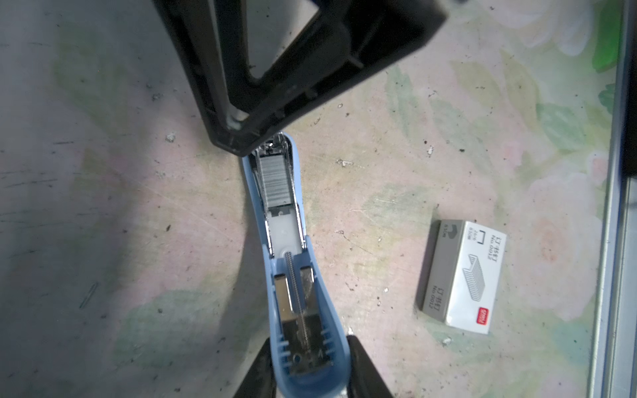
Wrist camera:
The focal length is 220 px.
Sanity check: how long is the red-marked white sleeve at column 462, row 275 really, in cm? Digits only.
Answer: 5.4
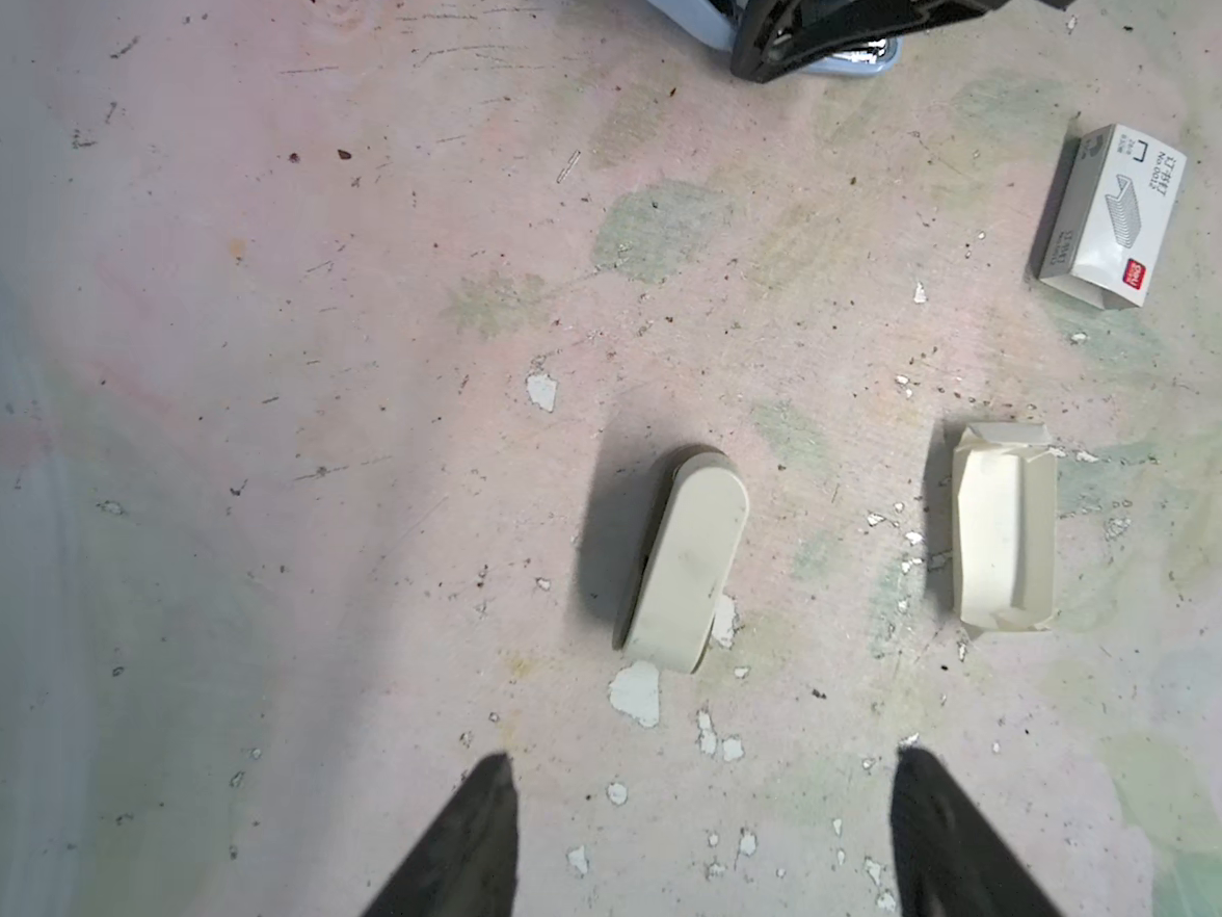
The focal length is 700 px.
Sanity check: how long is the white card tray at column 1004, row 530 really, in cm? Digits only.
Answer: 6.8
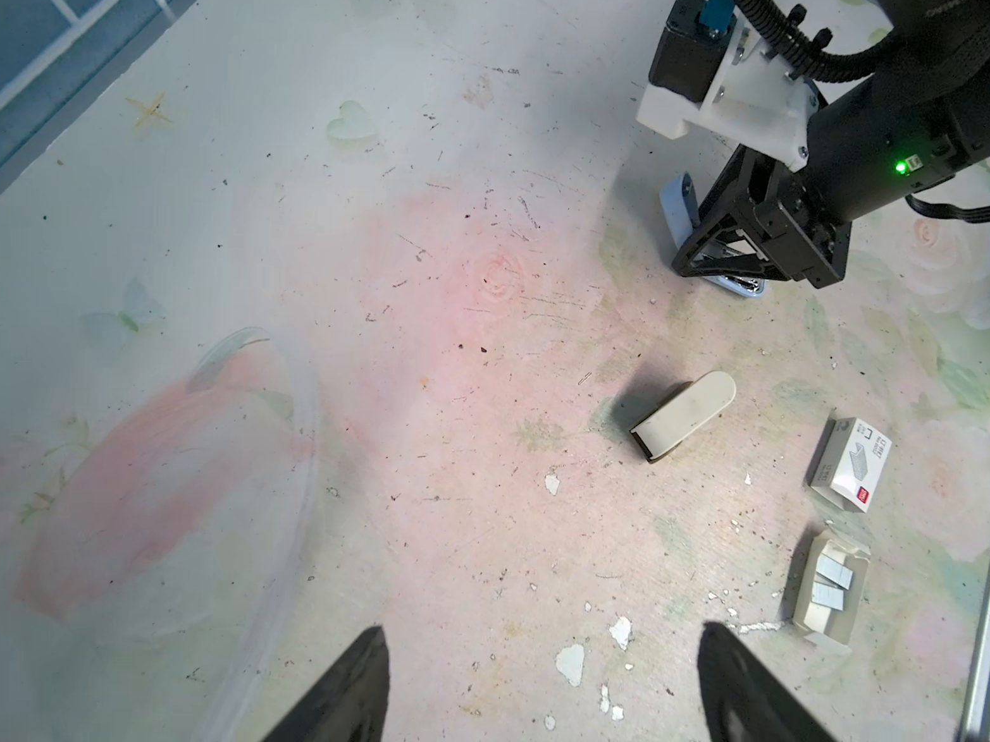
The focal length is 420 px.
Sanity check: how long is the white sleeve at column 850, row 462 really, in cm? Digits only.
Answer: 5.9
